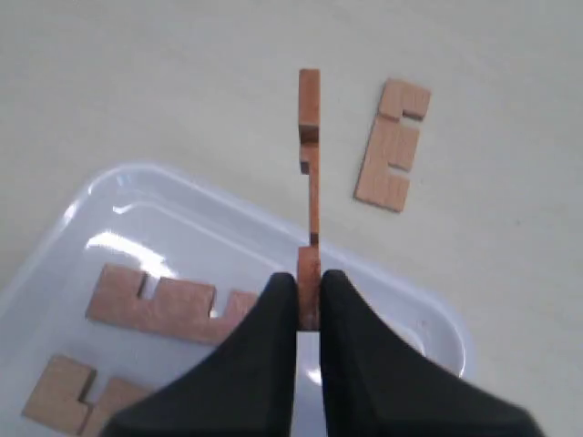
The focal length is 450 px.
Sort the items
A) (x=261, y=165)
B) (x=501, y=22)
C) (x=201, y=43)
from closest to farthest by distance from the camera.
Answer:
1. (x=261, y=165)
2. (x=201, y=43)
3. (x=501, y=22)

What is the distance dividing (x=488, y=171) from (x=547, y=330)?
84 millimetres

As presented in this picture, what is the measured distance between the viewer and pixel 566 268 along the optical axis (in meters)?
0.229

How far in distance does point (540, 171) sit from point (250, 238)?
16.1cm

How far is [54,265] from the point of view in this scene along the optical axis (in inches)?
8.03

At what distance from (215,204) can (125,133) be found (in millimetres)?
61

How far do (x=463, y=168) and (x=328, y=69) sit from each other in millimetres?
91

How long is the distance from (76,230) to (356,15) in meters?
0.194

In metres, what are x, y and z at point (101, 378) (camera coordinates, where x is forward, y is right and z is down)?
(0.193, -0.080, 0.076)

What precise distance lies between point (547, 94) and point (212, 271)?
215mm

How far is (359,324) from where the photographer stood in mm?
87

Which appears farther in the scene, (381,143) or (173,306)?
(381,143)

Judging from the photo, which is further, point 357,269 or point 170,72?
point 170,72

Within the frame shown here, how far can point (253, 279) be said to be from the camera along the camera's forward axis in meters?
0.212

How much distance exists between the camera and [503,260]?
0.227 m

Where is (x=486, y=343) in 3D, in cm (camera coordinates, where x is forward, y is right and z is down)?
(21.3, 9.2, 6.7)

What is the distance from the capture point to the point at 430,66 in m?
0.260

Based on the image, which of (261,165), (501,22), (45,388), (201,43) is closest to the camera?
(45,388)

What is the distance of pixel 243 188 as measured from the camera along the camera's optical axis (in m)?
0.225

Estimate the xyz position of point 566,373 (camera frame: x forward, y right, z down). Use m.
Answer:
(0.212, 0.129, 0.081)

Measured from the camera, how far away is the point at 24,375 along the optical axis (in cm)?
19.0

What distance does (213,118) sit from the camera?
0.236 m

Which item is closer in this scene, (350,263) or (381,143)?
(350,263)
